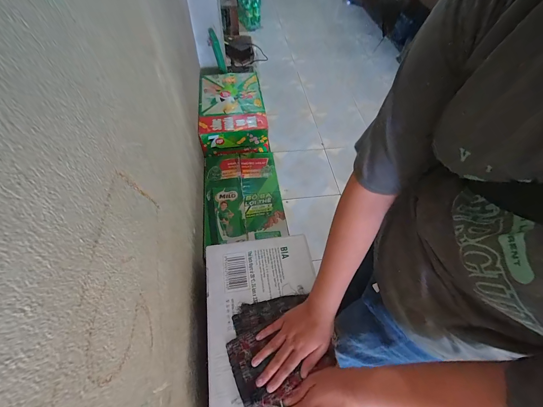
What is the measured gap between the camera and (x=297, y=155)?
1.640 meters

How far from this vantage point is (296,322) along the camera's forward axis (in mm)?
436

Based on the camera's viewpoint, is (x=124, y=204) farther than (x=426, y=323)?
No

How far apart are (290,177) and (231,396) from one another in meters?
1.256

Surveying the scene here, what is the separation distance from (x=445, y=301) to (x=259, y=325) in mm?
309

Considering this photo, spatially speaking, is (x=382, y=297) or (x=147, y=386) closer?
(x=147, y=386)

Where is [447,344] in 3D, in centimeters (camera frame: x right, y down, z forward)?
(27.4, 22.0, 37.4)

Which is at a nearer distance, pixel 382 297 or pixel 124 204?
pixel 124 204

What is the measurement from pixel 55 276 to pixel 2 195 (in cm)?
6.1

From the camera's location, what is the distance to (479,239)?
0.223 meters

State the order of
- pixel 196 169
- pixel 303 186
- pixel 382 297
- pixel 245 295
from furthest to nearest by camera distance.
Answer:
pixel 303 186
pixel 196 169
pixel 245 295
pixel 382 297

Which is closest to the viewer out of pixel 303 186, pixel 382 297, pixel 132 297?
pixel 132 297

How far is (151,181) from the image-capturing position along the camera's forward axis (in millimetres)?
355

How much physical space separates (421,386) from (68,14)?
22.36 inches

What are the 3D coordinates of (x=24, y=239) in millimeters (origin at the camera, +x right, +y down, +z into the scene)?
(-145, 21, 141)

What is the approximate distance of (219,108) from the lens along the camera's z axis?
86.0 cm

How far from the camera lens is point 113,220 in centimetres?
23.9

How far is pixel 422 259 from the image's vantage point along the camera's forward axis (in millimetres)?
345

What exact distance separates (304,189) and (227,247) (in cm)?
100.6

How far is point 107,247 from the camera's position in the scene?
0.223 metres

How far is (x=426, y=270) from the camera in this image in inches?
13.34

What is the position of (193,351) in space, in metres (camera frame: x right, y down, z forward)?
(-0.162, 0.308, 0.499)

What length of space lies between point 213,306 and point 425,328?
0.379 m
